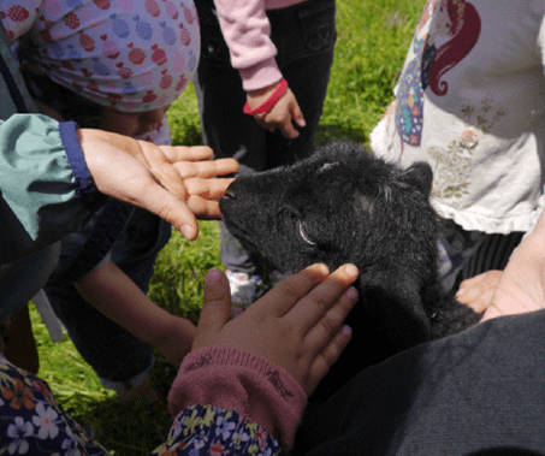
Identify the one closer to the camera: the red wristband or the floral sleeve cuff seen at 241,389. Answer in a sentence. -> The closer one is the floral sleeve cuff.
Identify the one closer to the camera: the point at 189,288 or the black sheep seen at 357,235. Answer in a sentence. -> The closer one is the black sheep seen at 357,235.
Identify the one closer to the camera: the point at 504,190 or the point at 64,57. Answer in a sentence. -> The closer one is the point at 64,57.
Work out how far the point at 78,10 is from the camera's viewpoint. Tell me briefly. -> Depth: 45.0 centimetres.
Checking: how far is the red wristband seen at 270,100 from the black sheep seen at 357,235? Tell me briefly. -> About 21.5 centimetres, straight-line.
Let me check the distance from the floral sleeve cuff seen at 241,389 to the point at 189,288. Tell me briefly. -> 48.6 centimetres
